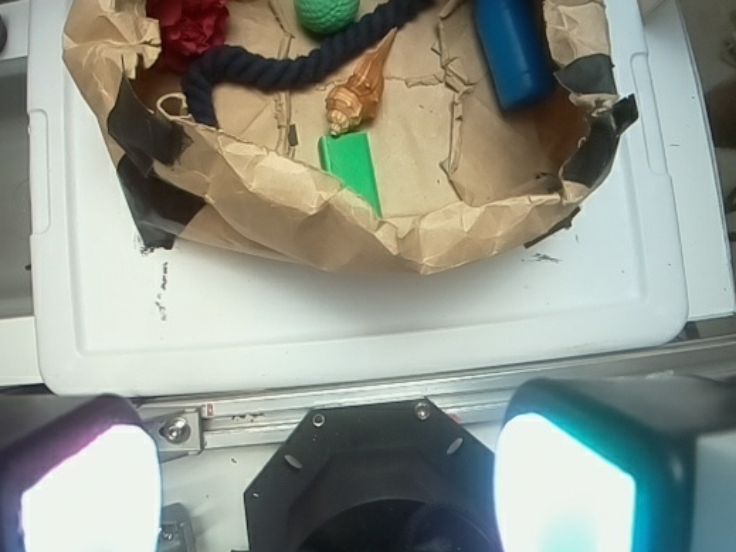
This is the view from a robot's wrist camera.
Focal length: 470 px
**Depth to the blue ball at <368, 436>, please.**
Not visible

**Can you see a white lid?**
Yep

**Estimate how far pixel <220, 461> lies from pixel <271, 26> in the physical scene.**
28.2 centimeters

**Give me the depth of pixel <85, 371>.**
27.5 centimeters

